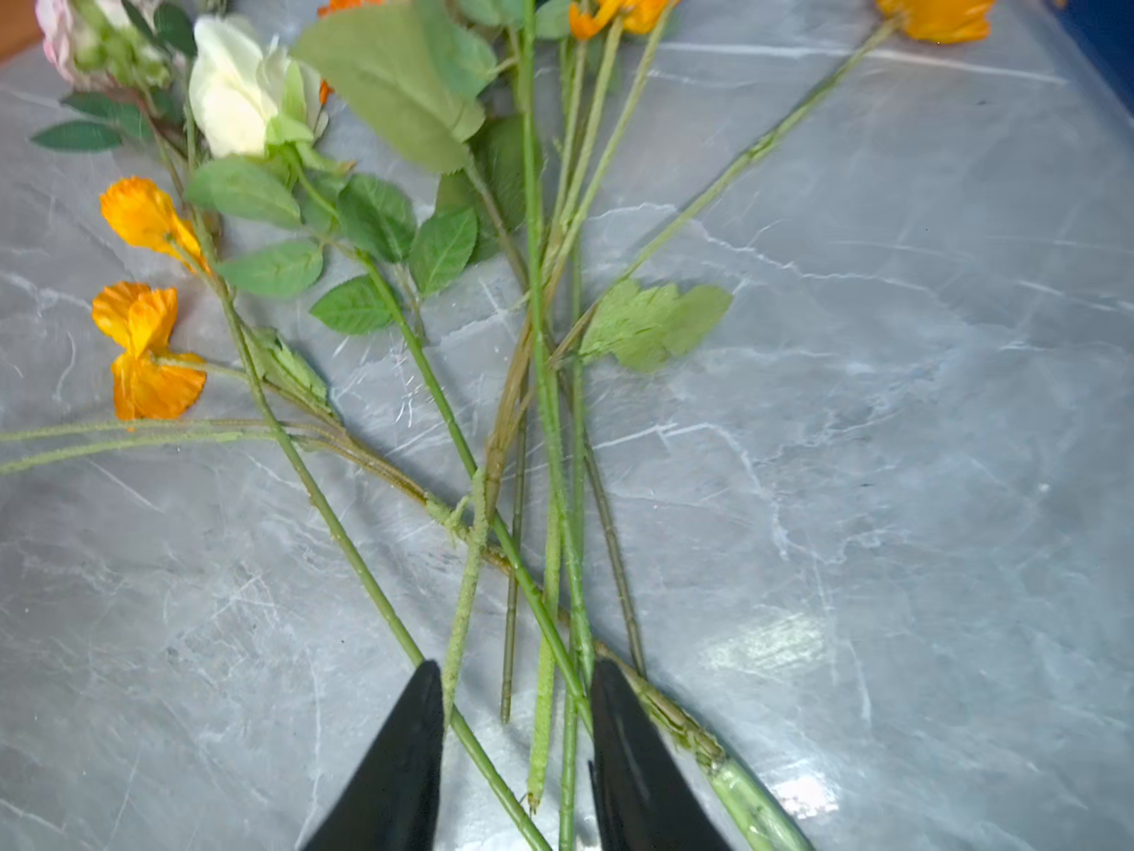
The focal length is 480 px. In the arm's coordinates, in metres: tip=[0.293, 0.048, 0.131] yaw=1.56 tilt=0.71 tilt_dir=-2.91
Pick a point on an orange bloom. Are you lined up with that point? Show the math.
Orange bloom: pixel (156, 391)
Where the gripper would land if lowered straight down: (566, 600)
Offset right in the picture ≈ -0.221 m
Offset up in the picture ≈ 0.097 m
Picture right, in the arm's axes = (cos(yaw), sin(yaw)) = (cos(1.56), sin(1.56)) = (0.011, 1.000)
Picture up, in the arm's axes = (-sin(yaw), cos(yaw)) = (-1.000, 0.011)
Move = offset right × picture right + offset up × picture up = -0.221 × (0.011, 1.000) + 0.097 × (-1.000, 0.011) = (-0.099, -0.220) m
Goal = tip + move = (0.293, 0.048) + (-0.099, -0.220) = (0.194, -0.172) m
Distance to move = √((-0.099)² + (-0.220)²) = 0.241 m
Lined up (within 0.02 m)? 0.241 ≥ 0.02, so no
